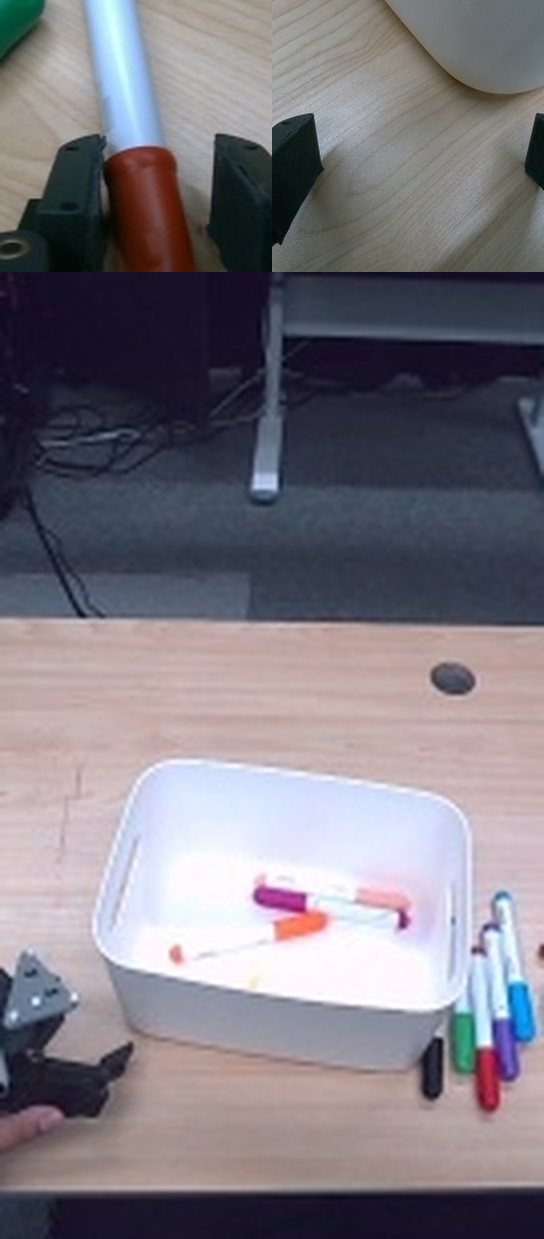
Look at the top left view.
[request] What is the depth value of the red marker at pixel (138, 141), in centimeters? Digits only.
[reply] 9.5
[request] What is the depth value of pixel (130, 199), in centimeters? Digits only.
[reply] 8.8
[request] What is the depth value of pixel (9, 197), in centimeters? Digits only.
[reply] 11.2
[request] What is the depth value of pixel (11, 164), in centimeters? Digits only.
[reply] 11.6
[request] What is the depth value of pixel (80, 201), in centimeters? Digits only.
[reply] 7.1
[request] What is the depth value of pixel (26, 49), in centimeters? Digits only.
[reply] 13.3
